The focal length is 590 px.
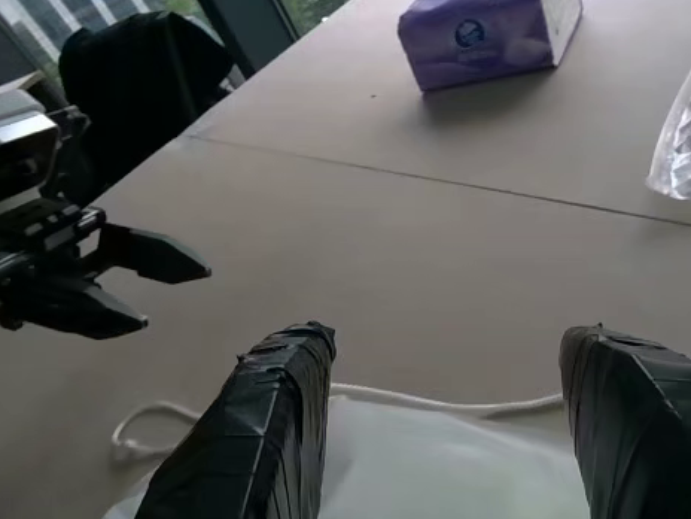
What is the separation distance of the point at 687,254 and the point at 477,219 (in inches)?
4.71

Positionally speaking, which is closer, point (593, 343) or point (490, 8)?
point (593, 343)

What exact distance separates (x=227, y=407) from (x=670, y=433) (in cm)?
5.0

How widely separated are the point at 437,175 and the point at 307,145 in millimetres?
189

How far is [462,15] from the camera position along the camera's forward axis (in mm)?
438

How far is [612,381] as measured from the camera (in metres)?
0.076

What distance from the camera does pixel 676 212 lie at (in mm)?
264

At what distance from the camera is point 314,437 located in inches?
3.16

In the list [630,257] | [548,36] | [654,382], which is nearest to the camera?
[654,382]

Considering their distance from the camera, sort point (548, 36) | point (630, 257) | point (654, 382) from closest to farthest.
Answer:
1. point (654, 382)
2. point (630, 257)
3. point (548, 36)

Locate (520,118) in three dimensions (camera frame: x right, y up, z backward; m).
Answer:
(0.121, 0.097, -0.404)

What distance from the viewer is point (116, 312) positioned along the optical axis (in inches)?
11.85

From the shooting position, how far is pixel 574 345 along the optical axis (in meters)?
0.095

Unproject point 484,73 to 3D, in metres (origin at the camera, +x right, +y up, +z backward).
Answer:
(0.110, 0.146, -0.463)

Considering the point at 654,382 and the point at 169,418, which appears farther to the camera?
the point at 169,418

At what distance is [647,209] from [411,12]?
0.886ft

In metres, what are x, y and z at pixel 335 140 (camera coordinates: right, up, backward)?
(-0.008, 0.104, -0.527)

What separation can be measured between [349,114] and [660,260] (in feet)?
1.210

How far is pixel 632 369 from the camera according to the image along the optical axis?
0.234 ft

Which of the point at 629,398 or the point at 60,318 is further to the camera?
the point at 60,318

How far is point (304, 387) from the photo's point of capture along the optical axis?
0.257 ft

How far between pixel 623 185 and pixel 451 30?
0.214m

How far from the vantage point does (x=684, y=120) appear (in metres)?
0.284
